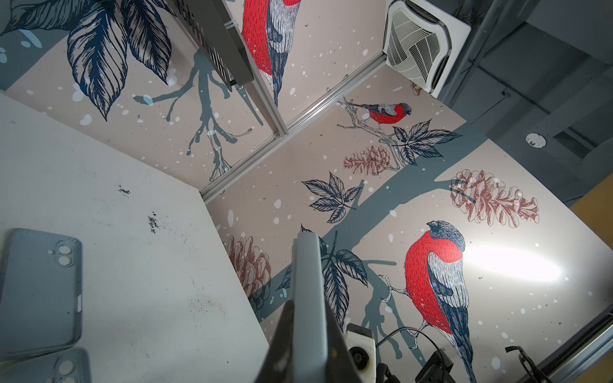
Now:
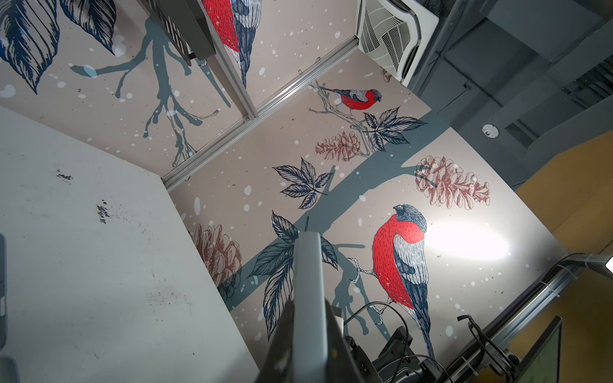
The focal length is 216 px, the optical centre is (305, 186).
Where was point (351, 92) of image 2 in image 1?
[379, 106]
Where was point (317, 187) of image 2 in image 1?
[346, 201]
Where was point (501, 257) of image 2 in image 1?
[556, 282]
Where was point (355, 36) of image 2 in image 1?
[383, 52]
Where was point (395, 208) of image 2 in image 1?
[428, 224]
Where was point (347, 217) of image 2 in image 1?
[377, 232]
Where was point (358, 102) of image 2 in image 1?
[386, 116]
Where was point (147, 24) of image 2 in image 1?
[196, 57]
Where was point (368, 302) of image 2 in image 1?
[401, 324]
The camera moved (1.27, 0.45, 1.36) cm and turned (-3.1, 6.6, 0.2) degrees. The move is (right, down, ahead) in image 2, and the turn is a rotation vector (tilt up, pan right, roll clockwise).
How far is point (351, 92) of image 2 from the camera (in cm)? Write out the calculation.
Same point in image 1: (379, 106)
Lens distortion: small
Without the rotation = (379, 106) rotated by (3.1, -6.6, -0.2) degrees = (353, 95)
Parallax in y = 95 - 92 = 3 px, too small to triangulate
Depth ≈ 85.3 cm
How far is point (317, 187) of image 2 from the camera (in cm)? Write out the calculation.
Same point in image 1: (346, 201)
Lens distortion: small
Without the rotation = (346, 201) rotated by (3.1, -6.6, -0.2) degrees = (321, 189)
Parallax in x = 321 - 317 = 4 px, too small to triangulate
Depth ≈ 76.8 cm
